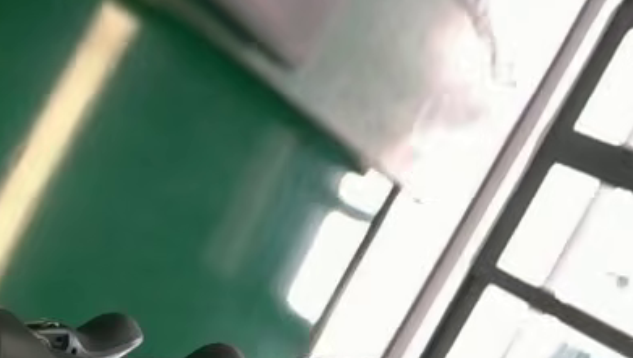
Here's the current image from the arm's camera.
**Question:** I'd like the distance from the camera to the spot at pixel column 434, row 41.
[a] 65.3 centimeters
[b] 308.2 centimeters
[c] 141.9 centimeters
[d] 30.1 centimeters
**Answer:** [a] 65.3 centimeters

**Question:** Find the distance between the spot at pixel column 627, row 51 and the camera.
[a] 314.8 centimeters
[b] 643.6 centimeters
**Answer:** [a] 314.8 centimeters

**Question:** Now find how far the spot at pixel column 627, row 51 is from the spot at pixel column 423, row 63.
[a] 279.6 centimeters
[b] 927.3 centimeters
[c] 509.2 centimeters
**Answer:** [a] 279.6 centimeters

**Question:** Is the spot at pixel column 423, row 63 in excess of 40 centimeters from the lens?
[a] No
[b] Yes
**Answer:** [b] Yes

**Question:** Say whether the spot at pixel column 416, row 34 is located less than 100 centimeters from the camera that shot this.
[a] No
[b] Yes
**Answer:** [b] Yes

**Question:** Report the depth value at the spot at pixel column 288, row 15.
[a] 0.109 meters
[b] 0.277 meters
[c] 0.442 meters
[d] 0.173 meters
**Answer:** [c] 0.442 meters

